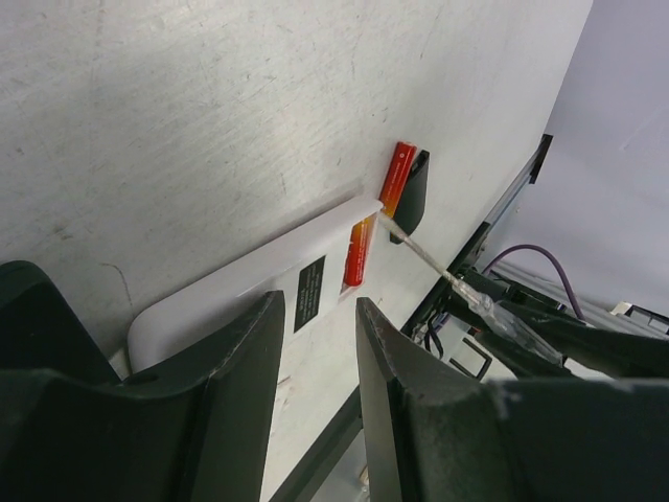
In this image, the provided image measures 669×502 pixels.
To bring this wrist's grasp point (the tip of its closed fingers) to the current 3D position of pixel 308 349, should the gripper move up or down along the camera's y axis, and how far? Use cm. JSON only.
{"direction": "down", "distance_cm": 4.1}

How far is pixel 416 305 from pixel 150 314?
34.9cm

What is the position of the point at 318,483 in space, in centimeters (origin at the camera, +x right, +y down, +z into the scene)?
(-1.5, 24.6, 44.1)

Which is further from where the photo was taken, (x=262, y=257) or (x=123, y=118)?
(x=262, y=257)

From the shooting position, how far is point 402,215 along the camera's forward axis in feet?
0.86

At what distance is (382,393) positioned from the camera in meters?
0.07

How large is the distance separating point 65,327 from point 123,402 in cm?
6.7

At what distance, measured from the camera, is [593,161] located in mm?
610

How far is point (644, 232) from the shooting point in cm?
63.1

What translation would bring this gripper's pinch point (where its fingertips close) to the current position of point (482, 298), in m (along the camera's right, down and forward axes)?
(0.075, 0.003, 0.042)

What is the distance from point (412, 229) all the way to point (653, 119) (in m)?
0.46

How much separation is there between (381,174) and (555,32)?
0.971 feet

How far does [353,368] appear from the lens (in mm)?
354

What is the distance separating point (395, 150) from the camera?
0.733 feet

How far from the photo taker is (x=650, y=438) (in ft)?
0.10

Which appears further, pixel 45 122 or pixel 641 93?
pixel 641 93

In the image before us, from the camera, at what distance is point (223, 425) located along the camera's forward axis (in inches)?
2.86

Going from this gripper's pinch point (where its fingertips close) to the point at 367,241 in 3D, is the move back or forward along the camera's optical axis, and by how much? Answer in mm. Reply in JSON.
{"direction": "forward", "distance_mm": 61}

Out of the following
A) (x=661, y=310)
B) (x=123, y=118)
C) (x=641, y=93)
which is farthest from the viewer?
(x=661, y=310)

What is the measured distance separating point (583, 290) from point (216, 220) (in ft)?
2.67

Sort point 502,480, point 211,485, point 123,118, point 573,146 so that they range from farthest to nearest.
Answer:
point 573,146 > point 123,118 > point 211,485 > point 502,480

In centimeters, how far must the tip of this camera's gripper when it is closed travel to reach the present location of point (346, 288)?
9.2

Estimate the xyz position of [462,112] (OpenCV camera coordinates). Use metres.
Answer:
(0.089, -0.098, 0.281)

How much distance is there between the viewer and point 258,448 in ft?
0.35

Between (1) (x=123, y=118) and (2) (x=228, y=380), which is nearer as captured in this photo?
(2) (x=228, y=380)

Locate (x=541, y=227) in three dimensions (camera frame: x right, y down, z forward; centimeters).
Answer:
(38.0, -5.1, 74.0)
